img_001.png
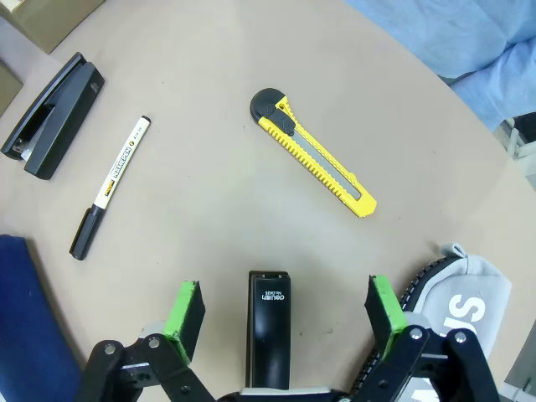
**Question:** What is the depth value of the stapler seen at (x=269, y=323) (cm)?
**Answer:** 20.7 centimeters

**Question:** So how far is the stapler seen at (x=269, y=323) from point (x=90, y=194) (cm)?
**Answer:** 18.6 centimeters

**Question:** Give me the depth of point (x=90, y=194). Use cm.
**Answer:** 23.6 centimeters

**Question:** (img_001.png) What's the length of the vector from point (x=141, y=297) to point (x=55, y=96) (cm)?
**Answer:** 19.7 centimeters

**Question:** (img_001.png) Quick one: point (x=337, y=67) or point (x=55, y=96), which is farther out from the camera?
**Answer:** Point (x=337, y=67)

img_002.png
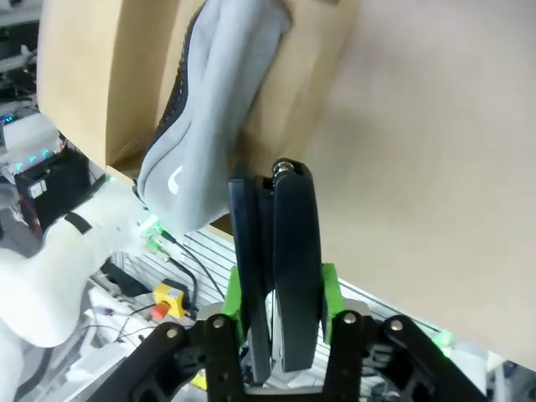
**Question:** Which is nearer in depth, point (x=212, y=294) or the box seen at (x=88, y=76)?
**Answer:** The box seen at (x=88, y=76)

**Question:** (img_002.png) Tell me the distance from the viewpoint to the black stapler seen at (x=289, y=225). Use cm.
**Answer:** 11.7 centimeters

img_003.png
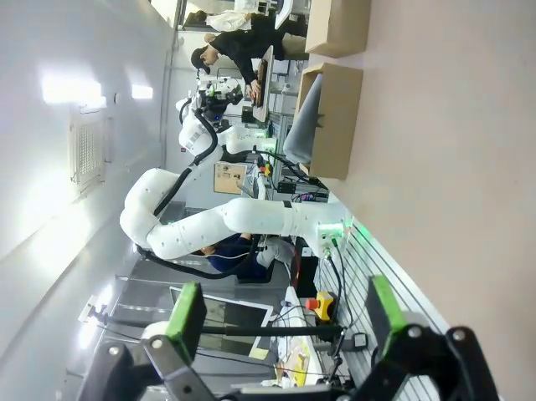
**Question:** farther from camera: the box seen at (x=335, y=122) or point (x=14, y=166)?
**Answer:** Point (x=14, y=166)

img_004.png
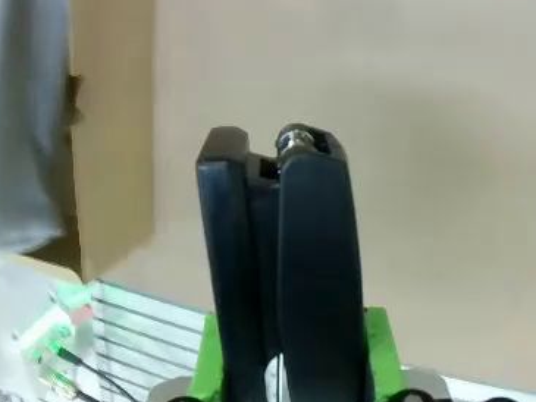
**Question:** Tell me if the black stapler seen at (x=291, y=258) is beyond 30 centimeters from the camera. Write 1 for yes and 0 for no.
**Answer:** 0

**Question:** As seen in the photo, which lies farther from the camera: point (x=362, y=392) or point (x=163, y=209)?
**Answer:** Point (x=163, y=209)

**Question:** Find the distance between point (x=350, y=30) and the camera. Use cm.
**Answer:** 29.9 centimeters

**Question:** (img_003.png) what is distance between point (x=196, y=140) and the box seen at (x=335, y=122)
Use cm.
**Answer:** 61.1 centimeters

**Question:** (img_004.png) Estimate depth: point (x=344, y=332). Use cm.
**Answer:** 12.1 centimeters

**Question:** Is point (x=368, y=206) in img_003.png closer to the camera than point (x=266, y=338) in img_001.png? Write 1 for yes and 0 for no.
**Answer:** 0

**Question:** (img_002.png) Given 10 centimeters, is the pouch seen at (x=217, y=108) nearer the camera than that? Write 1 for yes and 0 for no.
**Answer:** 0

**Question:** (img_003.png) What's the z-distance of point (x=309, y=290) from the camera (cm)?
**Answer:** 242.3 centimeters

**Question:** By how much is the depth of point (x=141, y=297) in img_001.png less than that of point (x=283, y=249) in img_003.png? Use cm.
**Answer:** 268.4 centimeters

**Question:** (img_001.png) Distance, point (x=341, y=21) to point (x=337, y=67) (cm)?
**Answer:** 6.8 centimeters

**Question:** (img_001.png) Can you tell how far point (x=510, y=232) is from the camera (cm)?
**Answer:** 28.7 centimeters

